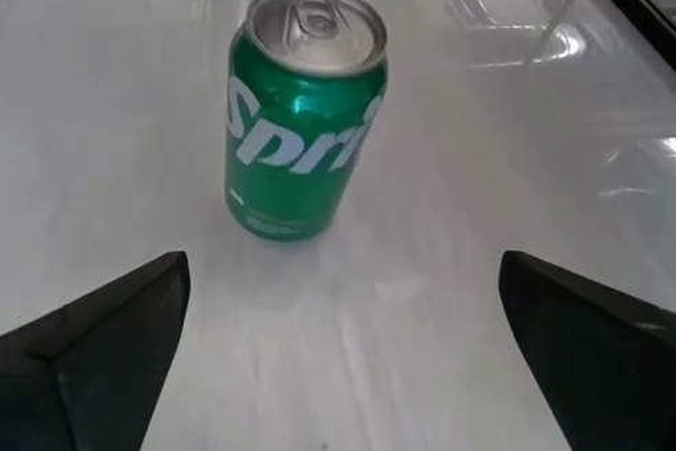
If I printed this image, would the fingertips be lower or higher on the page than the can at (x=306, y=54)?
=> lower
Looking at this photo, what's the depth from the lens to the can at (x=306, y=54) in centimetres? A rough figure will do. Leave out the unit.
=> 16
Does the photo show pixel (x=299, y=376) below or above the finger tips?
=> below
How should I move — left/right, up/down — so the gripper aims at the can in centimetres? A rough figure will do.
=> 1 to the left, 5 up
